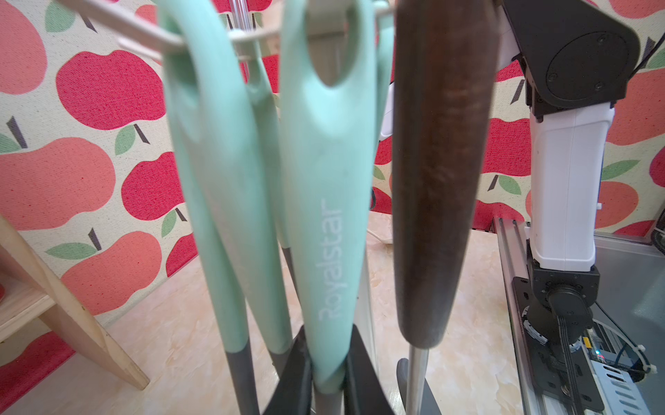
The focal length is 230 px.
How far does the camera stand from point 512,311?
0.41 meters

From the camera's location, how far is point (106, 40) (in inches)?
17.56

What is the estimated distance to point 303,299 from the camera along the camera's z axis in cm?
6.9

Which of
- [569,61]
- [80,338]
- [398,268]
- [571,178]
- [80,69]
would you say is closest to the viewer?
[398,268]

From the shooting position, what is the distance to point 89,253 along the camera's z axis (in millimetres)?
454

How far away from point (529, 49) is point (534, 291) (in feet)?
0.94

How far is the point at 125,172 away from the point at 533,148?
27.35 inches

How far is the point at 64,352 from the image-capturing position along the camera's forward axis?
1.405 ft

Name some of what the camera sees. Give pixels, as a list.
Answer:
- prong (144, 35)
- spatula (326, 215)
- dark wooden handle (435, 180)

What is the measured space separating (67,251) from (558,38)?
73.9 centimetres

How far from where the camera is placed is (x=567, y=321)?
31.1cm

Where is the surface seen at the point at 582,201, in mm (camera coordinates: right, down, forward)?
(272, -2, 248)

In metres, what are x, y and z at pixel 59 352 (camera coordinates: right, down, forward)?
(-0.492, 0.257, 0.425)

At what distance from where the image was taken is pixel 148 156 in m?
0.53

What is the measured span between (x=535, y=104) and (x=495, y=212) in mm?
489

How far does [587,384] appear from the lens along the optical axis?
1.012 ft

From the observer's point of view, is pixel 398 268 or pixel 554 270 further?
pixel 554 270

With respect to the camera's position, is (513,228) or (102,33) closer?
(102,33)
